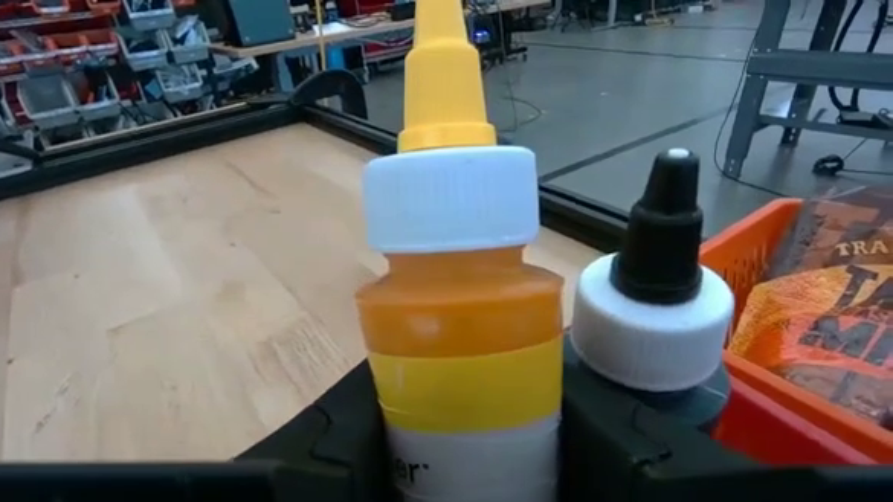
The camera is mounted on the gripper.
If the small bottle at pixel column 461, row 327 were in the middle of the frame, which direction, right or left, would the camera turn to put the black-nozzled bottle at pixel column 657, row 312 there instead?
Right
Which way, right or left in the image, would the small bottle at pixel column 461, row 327 be shoved if the black-nozzled bottle at pixel column 657, row 312 were pushed straight into it?
Left
